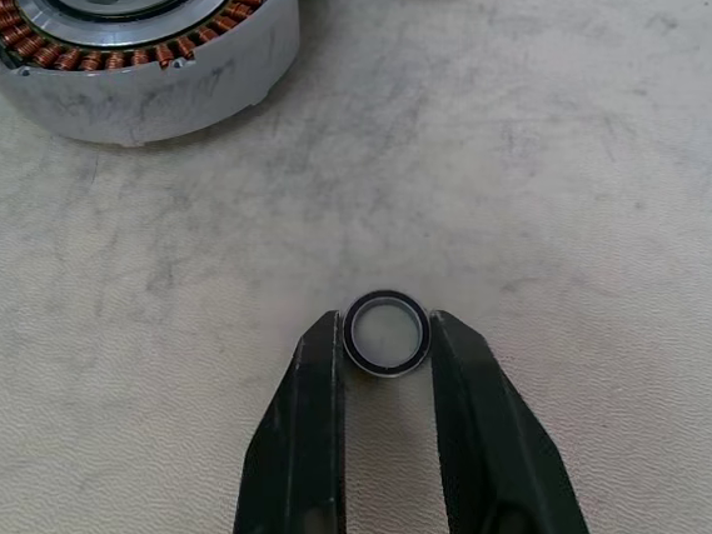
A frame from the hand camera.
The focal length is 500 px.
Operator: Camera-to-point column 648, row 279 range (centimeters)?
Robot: 12.1 centimetres.
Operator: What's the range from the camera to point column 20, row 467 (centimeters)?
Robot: 9.4 centimetres.
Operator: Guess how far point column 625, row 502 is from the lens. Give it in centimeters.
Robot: 9.9 centimetres.
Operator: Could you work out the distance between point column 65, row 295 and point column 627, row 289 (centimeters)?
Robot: 13.1 centimetres.
